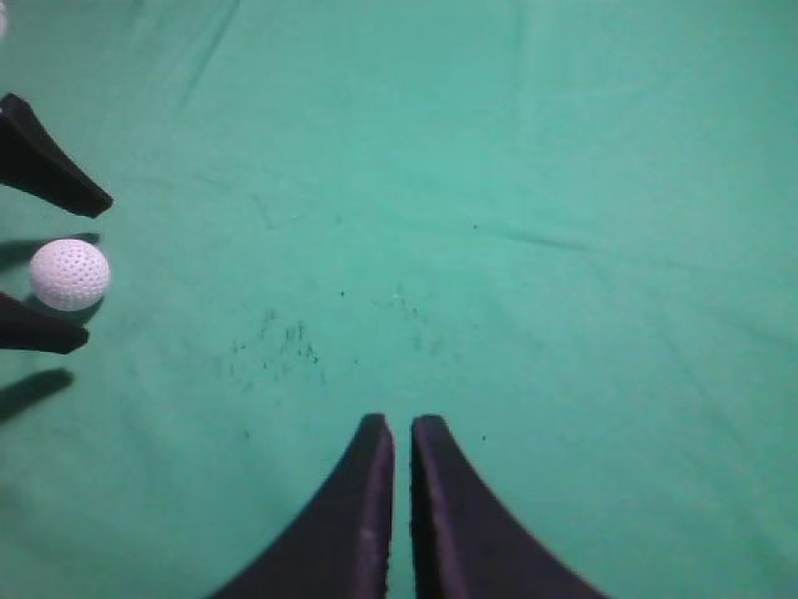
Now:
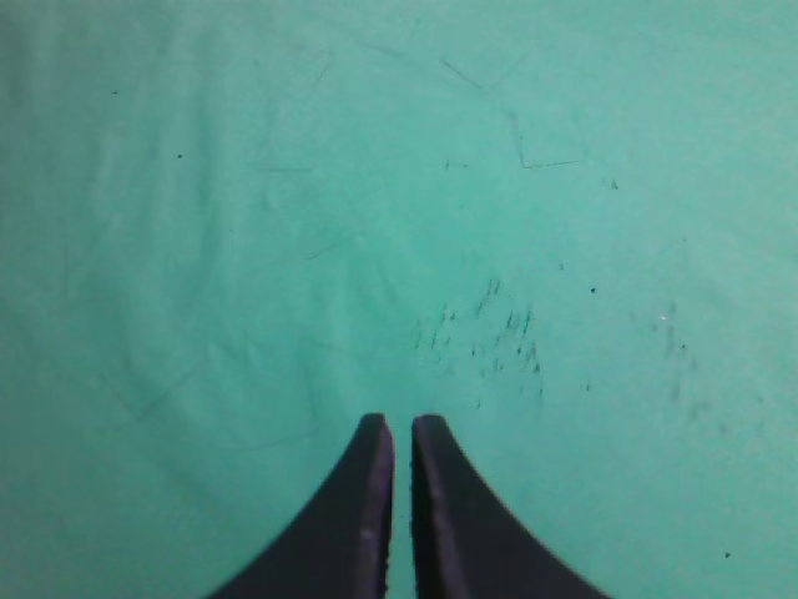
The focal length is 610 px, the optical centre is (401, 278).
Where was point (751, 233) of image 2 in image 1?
[439, 224]
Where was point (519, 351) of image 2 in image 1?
[299, 353]
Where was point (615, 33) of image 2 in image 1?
[315, 124]
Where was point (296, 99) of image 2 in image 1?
[80, 231]
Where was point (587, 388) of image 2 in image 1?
[355, 361]
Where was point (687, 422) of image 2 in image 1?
[430, 358]
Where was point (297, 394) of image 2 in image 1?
[126, 447]
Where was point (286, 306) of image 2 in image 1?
[102, 384]
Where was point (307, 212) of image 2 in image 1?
[106, 309]
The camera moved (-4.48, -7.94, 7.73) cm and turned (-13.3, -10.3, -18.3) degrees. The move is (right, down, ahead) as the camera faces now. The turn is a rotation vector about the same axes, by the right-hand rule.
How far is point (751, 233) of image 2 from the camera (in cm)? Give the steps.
Same point in image 1: (439, 224)
Lens distortion: small
Corrected for the turn = (439, 224) rotated by (13.3, 10.3, 18.3) degrees = (595, 108)
Shift in x = 595 - 751 = -156 px
Pixels from centre = 595 - 401 = 194 px
Depth = (focal length * move right - pixels from centre * move ahead) / shift = (610 * (-4.48) - 194 * 7.73) / (-156) = (-2732.8 - 1499.62) / (-156) = -4232.42 / (-156) = 27.1 cm
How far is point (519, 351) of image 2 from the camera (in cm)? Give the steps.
Same point in image 1: (299, 353)
Lens distortion: small
Corrected for the turn = (299, 353) rotated by (13.3, 10.3, 18.3) degrees = (412, 195)
Shift in y = 195 - 351 = -156 px
Pixels from centre = 195 - 278 = -83 px
Depth = (focal length * move down - pixels from centre * move ahead) / shift = (610 * (-7.94) - (-83) * 7.73) / (-156) = (-4843.4 - (-641.59)) / (-156) = -4201.81 / (-156) = 26.9 cm
